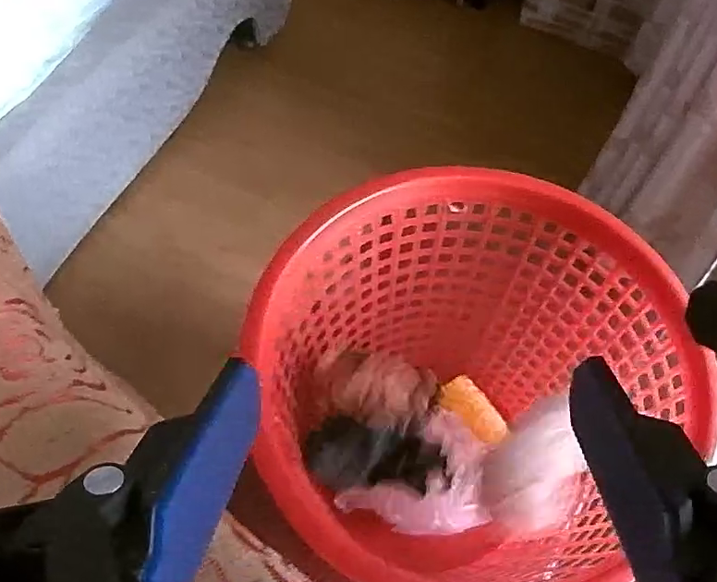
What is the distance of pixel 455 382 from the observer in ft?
1.162

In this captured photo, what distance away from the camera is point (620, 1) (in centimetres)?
121.3

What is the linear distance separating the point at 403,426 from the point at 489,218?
117mm

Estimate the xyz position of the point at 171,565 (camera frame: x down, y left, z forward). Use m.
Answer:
(0.041, 0.028, 0.074)

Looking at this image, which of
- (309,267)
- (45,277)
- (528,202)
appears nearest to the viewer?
(309,267)

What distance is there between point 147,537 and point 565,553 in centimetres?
22.5

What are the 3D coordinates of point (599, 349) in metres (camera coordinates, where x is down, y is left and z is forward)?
(0.035, -0.133, 0.297)

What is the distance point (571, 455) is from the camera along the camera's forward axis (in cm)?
27.1

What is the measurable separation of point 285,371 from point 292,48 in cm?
114.6

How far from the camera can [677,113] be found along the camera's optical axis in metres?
0.628

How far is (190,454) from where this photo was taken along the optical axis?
0.087 m

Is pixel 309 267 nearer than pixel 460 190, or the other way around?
pixel 309 267

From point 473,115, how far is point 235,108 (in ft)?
1.631

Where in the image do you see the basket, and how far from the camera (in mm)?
[486,205], 284 mm

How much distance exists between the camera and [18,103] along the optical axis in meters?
0.704

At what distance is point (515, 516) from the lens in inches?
10.85

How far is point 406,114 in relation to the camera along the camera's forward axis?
112.8cm

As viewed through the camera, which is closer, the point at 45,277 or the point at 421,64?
the point at 45,277
